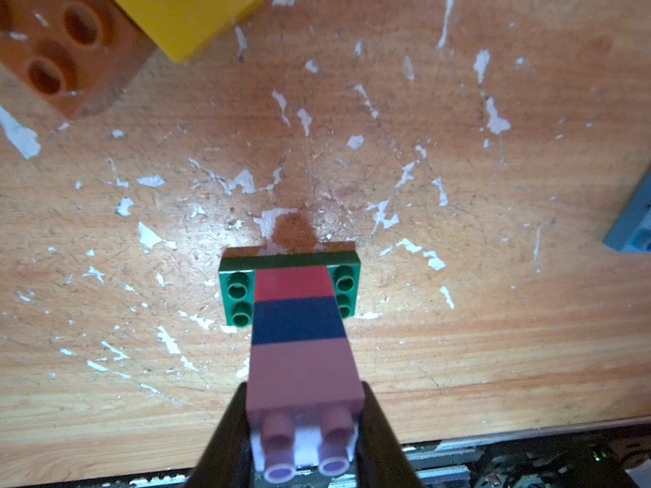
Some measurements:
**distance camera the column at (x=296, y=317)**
3.8 inches

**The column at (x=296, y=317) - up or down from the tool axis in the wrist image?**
up

